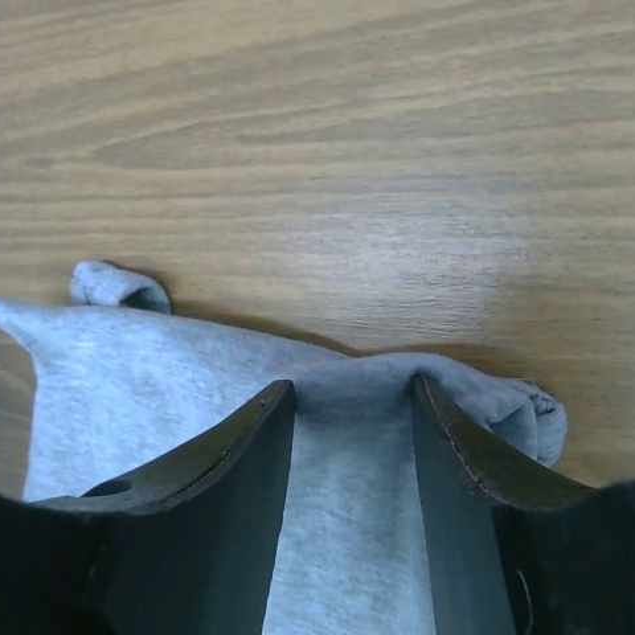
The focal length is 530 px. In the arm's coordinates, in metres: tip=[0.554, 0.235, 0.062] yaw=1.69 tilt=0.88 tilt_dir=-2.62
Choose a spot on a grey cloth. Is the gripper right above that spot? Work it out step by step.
Grey cloth: pixel (134, 380)
Where the gripper would land: (375, 378)
Gap right in the image ≈ -0.096 m
Gap up in the image ≈ -0.006 m
Image right, in the arm's axes = (cos(yaw), sin(yaw)) = (cos(1.69), sin(1.69)) = (-0.119, 0.993)
Image up, in the arm's axes = (-sin(yaw), cos(yaw)) = (-0.993, -0.119)
Move = gap right × image right + gap up × image up = -0.096 × (-0.119, 0.993) + (-0.006) × (-0.993, -0.119) = (0.017, -0.095) m
Goal = tip + move = (0.554, 0.235) + (0.017, -0.095) = (0.571, 0.140) m
Length of the move = √(0.017² + (-0.095)²) = 0.097 m
Lined up (within 0.02 m)? 0.097 ≥ 0.02, so no
